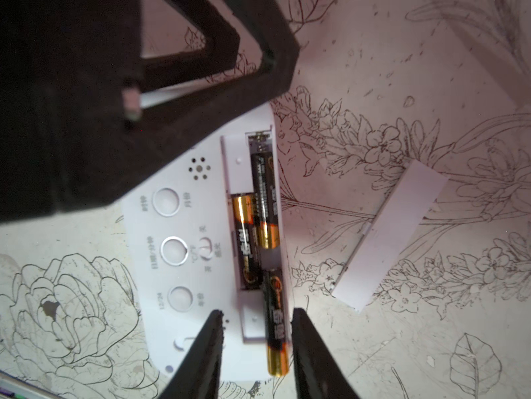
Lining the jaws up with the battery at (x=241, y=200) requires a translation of 8 mm to the left and 40 mm up.
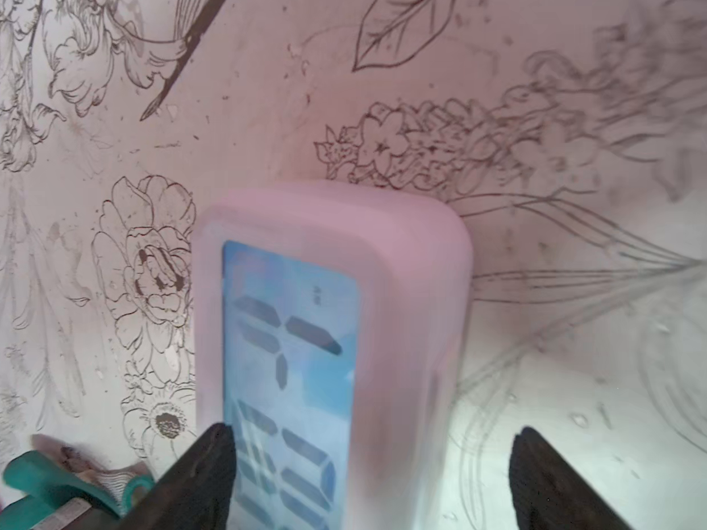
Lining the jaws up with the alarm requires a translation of 5 mm to the left and 8 mm down.
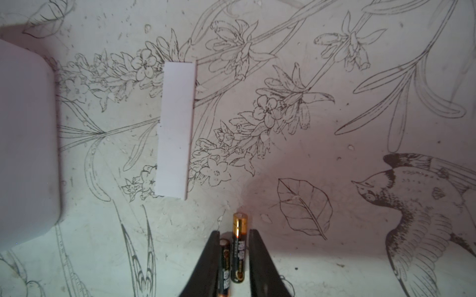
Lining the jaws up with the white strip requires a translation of 46 mm to the left and 41 mm up.
